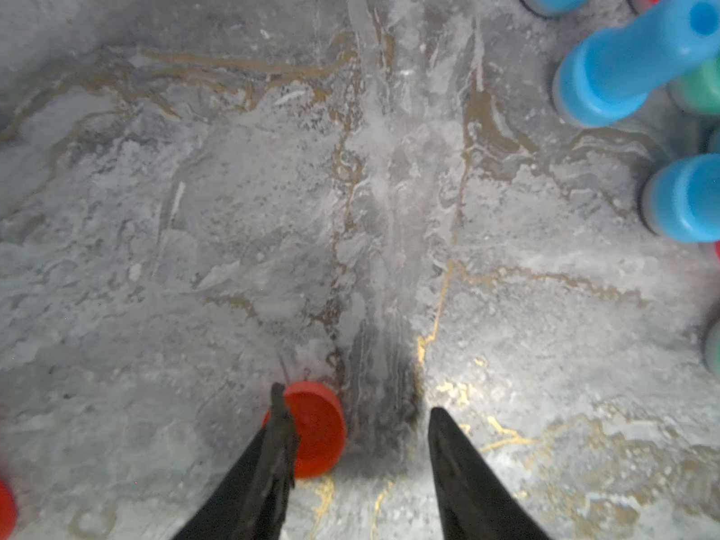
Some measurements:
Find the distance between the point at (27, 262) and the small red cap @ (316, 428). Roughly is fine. 10 cm
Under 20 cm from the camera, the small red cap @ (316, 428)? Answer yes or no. yes
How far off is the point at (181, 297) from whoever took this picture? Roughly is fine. 10 cm
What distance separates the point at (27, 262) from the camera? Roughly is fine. 9 cm
